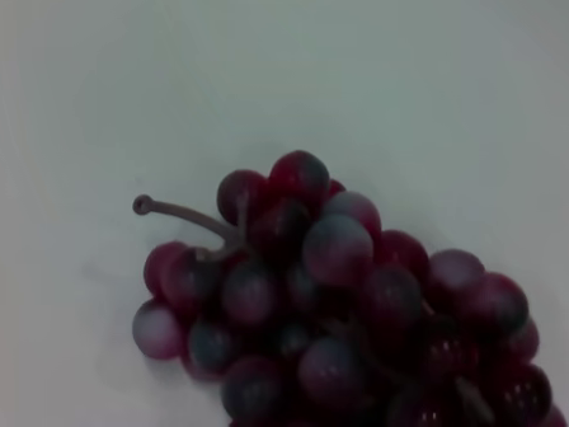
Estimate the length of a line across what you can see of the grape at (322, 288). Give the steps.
True size: about 10.4 cm
Edges: (146, 288), (520, 288)
Apparent size = 520 - 146 = 374 px
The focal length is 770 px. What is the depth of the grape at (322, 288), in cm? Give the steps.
Distance = focal length * true size / apparent size = 770 * 10.4 / 374 = 21.4 cm
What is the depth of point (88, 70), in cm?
29.1
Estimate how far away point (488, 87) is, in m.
0.276
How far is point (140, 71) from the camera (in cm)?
28.9
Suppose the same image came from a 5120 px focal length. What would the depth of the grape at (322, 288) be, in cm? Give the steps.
Distance = focal length * true size / apparent size = 5120 * 10.4 / 374 = 142.4 cm
